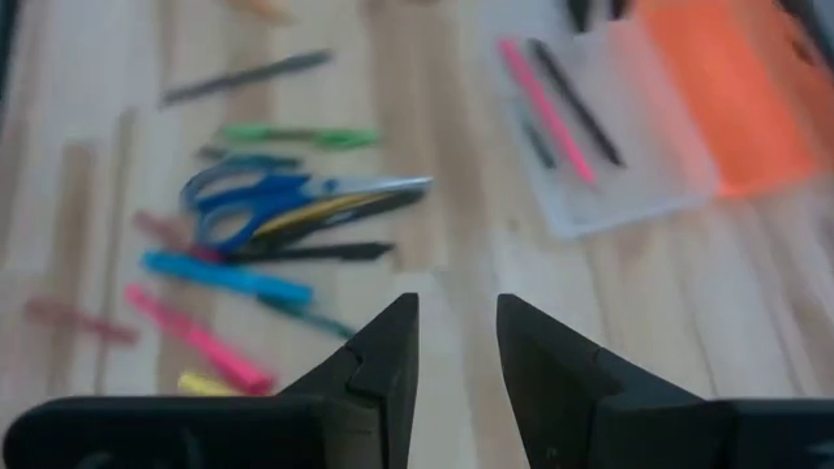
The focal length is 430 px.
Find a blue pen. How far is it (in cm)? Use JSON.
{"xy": [180, 266], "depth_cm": 31.4}
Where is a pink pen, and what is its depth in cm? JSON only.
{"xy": [523, 73], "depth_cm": 38.4}
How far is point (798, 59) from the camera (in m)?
0.369
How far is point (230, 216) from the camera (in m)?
0.337
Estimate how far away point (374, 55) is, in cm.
38.9
